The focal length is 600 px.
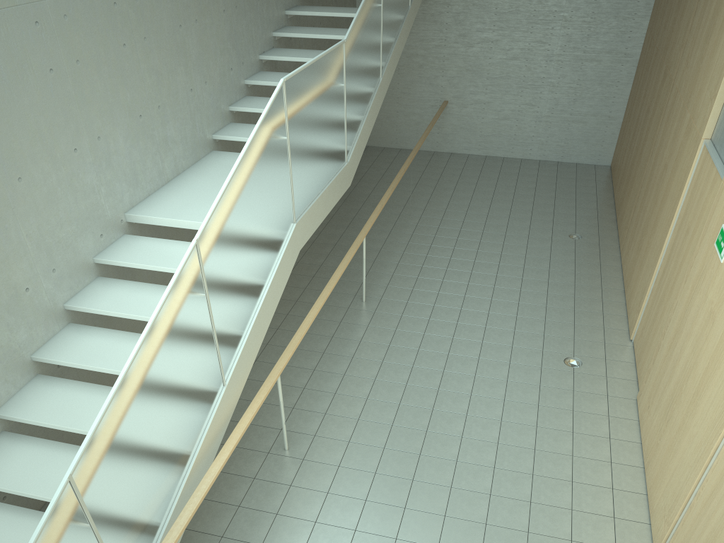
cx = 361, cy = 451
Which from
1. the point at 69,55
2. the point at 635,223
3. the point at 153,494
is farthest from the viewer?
the point at 635,223

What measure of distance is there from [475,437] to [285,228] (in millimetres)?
2407

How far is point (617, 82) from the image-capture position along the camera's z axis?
991 cm

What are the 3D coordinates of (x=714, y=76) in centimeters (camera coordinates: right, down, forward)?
(302, -321, 515)

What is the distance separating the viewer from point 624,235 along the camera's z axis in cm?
807

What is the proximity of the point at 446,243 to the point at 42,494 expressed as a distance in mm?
6421

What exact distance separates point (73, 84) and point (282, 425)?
2.92m

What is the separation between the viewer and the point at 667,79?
709cm

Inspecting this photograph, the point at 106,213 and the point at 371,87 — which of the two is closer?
the point at 106,213

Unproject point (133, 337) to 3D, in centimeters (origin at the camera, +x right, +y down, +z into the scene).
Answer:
(-174, -87, 459)

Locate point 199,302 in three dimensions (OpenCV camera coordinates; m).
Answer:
(-0.97, -0.88, 3.58)

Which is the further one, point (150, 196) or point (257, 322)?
point (150, 196)

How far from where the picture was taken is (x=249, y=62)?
6855 millimetres

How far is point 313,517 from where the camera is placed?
4733 mm

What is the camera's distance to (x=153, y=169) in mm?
5465

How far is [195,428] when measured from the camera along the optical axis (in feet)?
12.5

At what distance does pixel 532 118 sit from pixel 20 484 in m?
10.4

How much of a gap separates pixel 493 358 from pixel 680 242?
197cm

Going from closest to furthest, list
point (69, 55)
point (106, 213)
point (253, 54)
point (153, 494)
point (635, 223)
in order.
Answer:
point (153, 494)
point (69, 55)
point (106, 213)
point (253, 54)
point (635, 223)

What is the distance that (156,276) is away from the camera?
5.81 metres

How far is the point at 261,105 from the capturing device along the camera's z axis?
260 inches

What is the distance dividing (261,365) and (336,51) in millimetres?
2878

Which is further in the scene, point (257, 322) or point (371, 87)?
point (371, 87)
